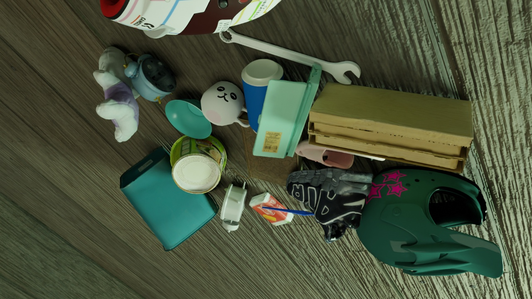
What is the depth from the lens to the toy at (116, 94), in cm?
84.1
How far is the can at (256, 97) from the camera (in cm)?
75.6
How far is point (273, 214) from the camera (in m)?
1.09
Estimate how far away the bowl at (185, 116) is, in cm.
90.7
